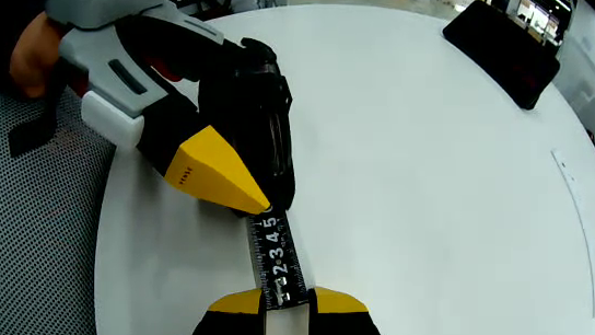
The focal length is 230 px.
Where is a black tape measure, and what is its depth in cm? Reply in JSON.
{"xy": [275, 257], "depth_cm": 11.4}
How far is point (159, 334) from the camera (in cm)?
10.8
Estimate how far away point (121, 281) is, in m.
0.124
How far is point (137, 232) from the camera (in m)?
0.145
